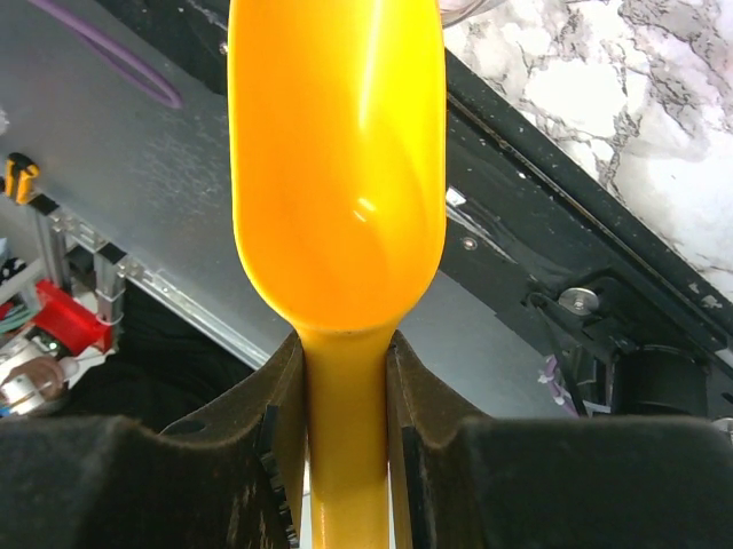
(1) What's the camera depth reading for the point at (381, 383)? Tell me briefly.
Solution: Its depth is about 12.6 cm.
(2) does the camera sit more than 3 cm from the point at (261, 464)
Solution: Yes.
(3) Checking: how far is the point at (270, 319) from my camera right now? Tell me briefly.
Solution: Approximately 61.7 cm.
